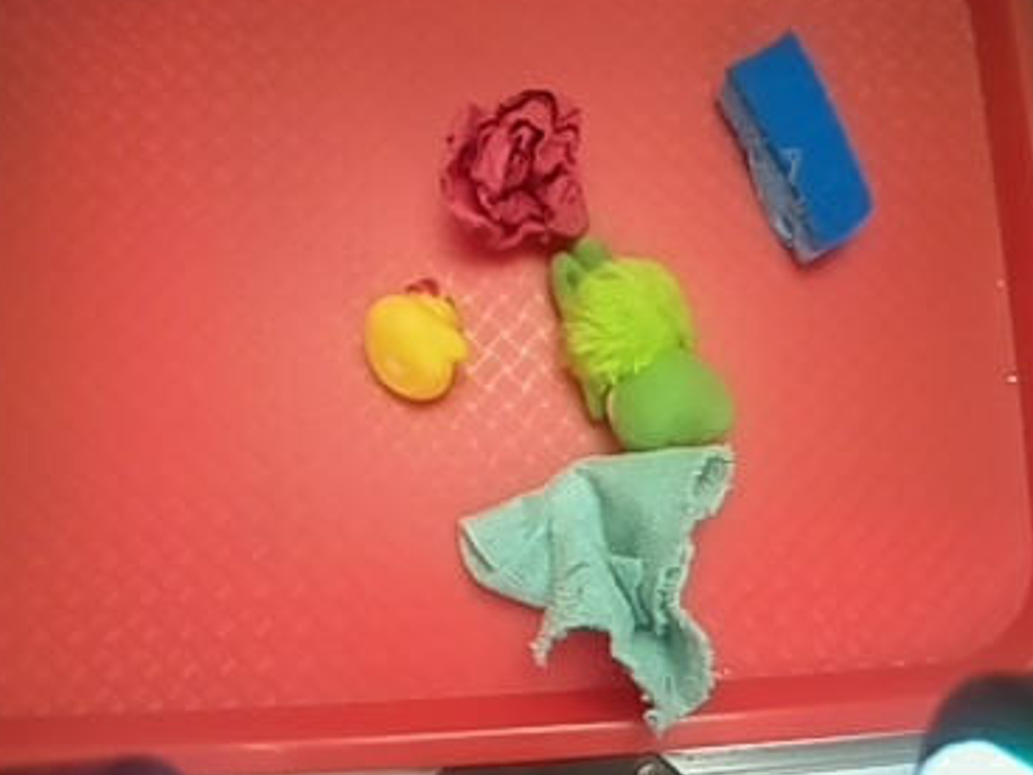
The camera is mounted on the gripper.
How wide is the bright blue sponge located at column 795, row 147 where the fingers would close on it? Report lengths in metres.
The bright blue sponge located at column 795, row 147: about 0.03 metres.

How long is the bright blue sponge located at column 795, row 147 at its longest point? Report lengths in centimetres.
around 7 centimetres

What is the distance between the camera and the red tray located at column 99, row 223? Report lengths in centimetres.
Maybe 29 centimetres.

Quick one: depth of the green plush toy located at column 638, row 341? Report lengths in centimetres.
Roughly 28 centimetres from the viewpoint.

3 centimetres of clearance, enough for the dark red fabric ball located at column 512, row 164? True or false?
false

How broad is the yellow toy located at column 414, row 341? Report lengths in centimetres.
Looks like 3 centimetres.

